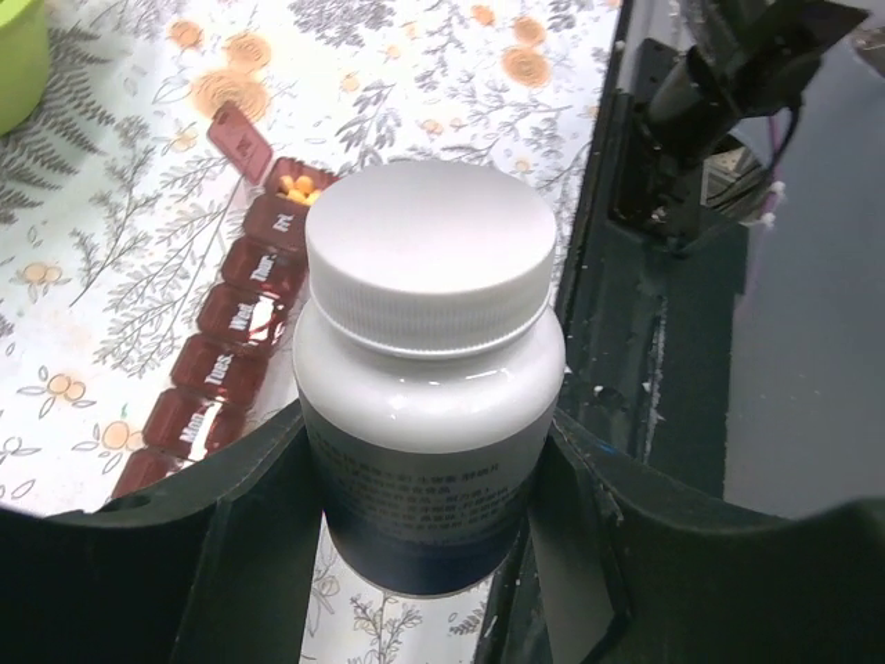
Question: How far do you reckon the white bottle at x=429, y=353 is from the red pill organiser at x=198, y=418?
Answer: about 7.9 in

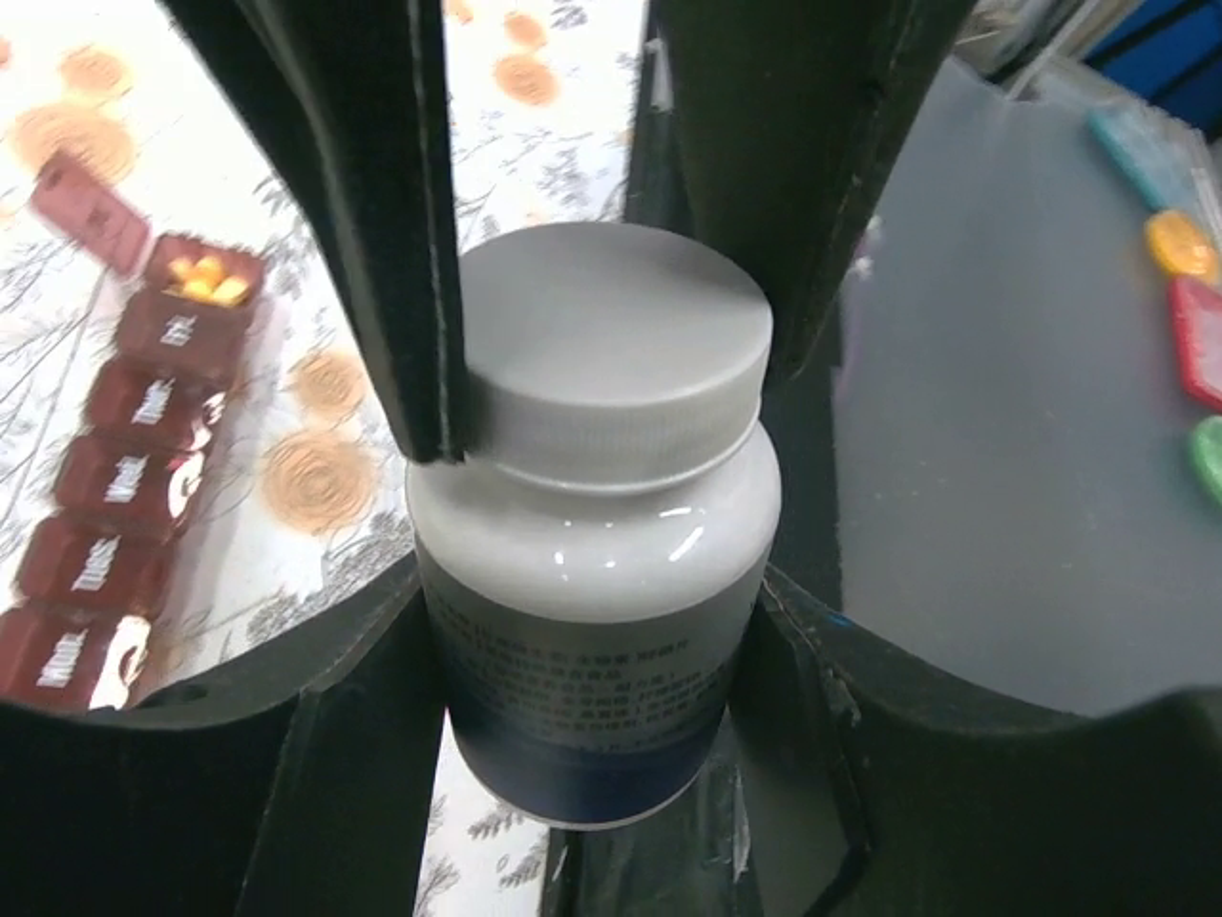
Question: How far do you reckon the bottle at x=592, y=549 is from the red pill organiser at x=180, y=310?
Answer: about 9.7 in

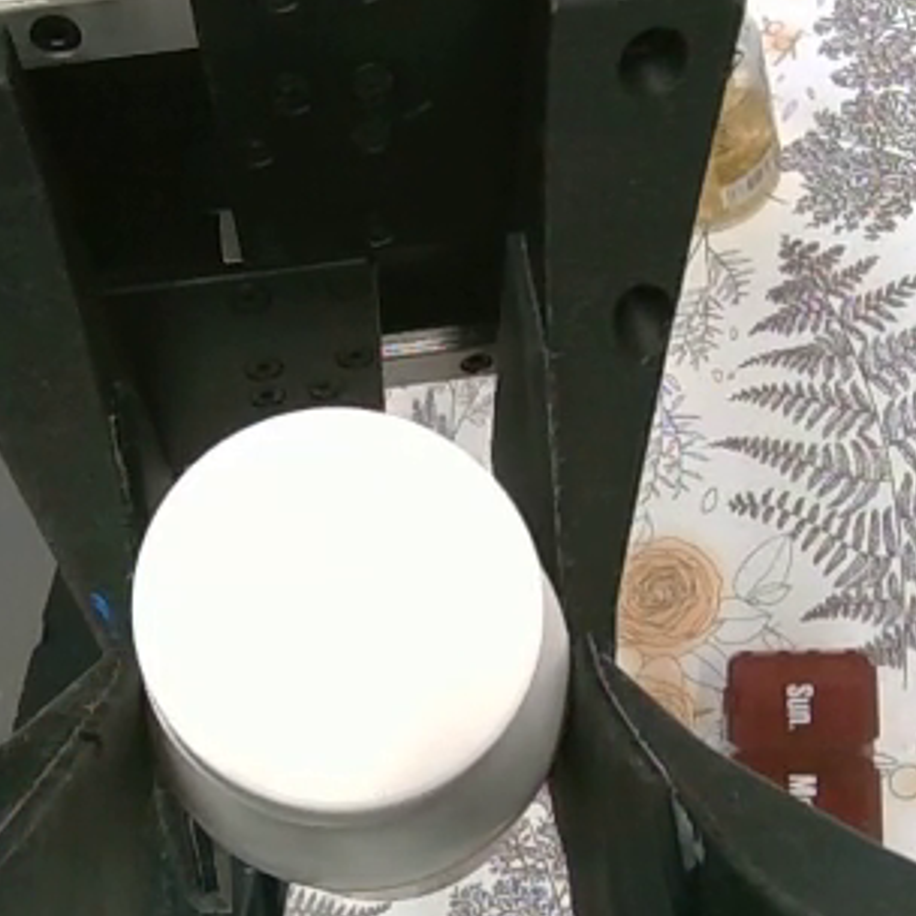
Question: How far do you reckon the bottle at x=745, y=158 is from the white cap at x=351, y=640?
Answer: about 13.3 in

